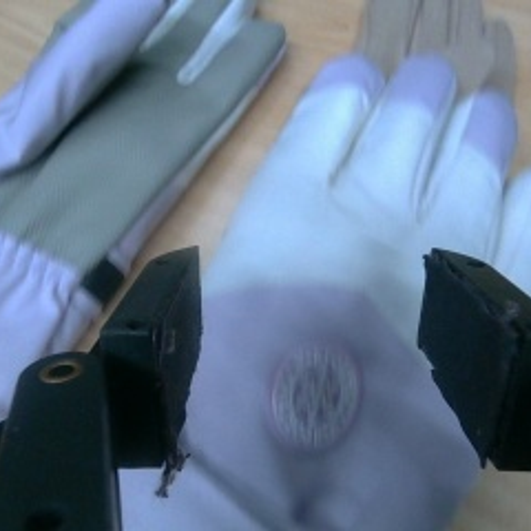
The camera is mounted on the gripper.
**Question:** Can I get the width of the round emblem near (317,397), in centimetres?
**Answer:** 2.4 cm.

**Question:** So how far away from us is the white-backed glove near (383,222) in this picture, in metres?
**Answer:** 0.148 m.

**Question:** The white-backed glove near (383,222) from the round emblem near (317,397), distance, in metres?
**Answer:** 0.056 m.

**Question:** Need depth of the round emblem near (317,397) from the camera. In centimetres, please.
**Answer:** 13.3 cm.

